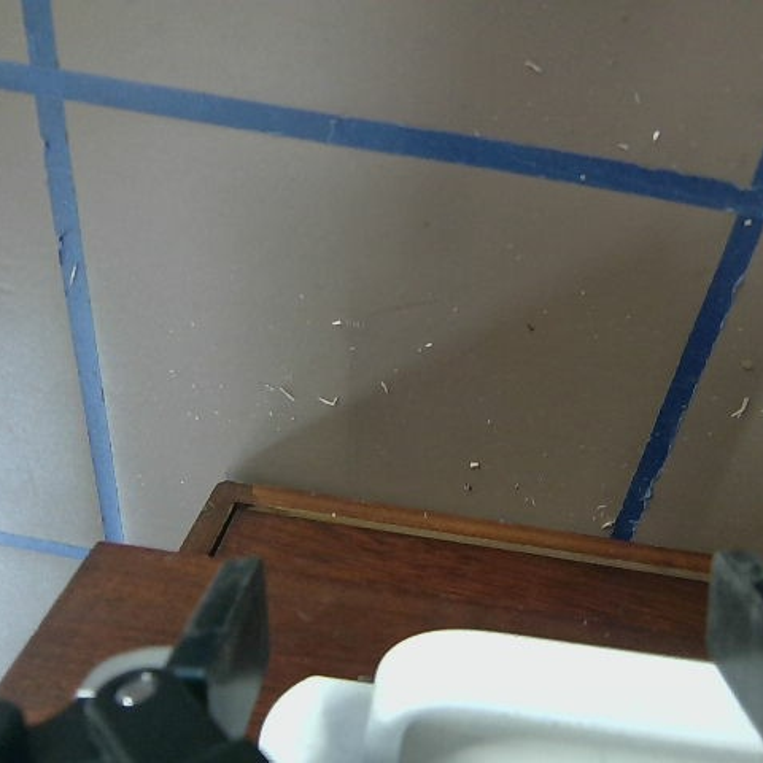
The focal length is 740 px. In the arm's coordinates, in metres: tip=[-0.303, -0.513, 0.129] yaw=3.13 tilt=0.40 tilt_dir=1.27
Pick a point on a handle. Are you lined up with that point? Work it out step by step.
Handle: pixel (317, 724)
Where the gripper would land: (513, 284)
Offset right in the picture ≈ -0.043 m
Offset up in the picture ≈ -0.059 m
Picture right, in the arm's axes = (cos(yaw), sin(yaw)) = (cos(3.13), sin(3.13)) = (-1.000, 0.012)
Picture up, in the arm's axes = (-sin(yaw), cos(yaw)) = (-0.012, -1.000)
Move = offset right × picture right + offset up × picture up = -0.043 × (-1.000, 0.012) + (-0.059) × (-0.012, -1.000) = (0.044, 0.058) m
Target = tip + move = (-0.303, -0.513) + (0.044, 0.058) = (-0.259, -0.455) m
Distance to move = √(0.044² + 0.058²) = 0.073 m
Lined up (within 0.02 m)? 0.073 ≥ 0.02, so no
